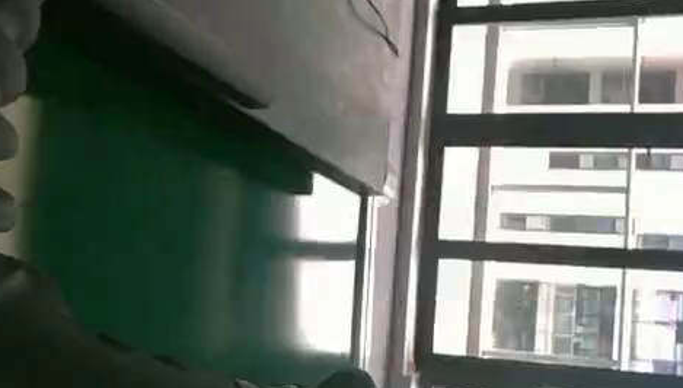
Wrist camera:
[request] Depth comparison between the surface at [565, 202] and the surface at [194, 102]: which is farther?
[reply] surface at [565, 202]
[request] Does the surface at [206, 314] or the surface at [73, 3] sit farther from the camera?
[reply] surface at [206, 314]
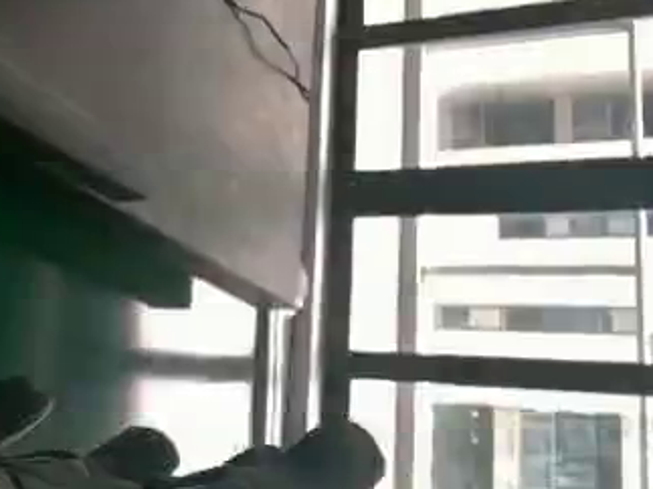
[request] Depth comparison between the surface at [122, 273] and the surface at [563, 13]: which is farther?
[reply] surface at [563, 13]
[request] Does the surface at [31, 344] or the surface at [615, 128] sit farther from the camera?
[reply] surface at [615, 128]
